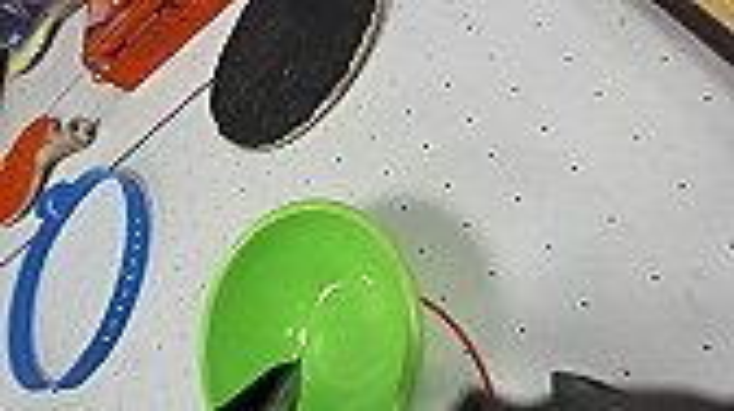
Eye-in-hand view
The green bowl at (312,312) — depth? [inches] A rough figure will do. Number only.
8

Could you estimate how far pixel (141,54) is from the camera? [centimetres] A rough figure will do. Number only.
39

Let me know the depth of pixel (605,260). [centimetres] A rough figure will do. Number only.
15

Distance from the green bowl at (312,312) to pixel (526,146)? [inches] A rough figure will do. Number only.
5

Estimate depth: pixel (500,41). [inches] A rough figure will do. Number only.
8

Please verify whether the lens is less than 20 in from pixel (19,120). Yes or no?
No

